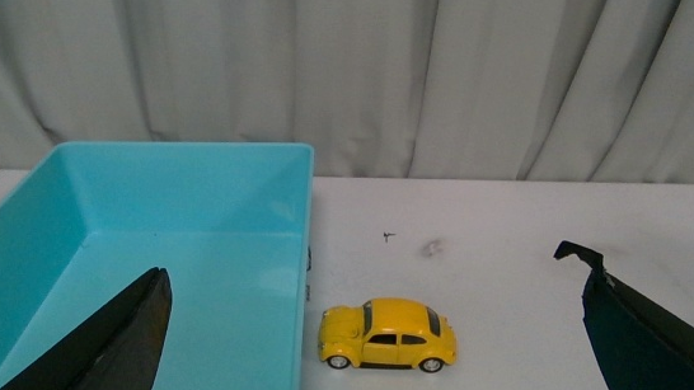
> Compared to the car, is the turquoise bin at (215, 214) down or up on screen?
Up.
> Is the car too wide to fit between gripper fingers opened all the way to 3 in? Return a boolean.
False
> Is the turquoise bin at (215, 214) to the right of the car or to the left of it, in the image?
Left.
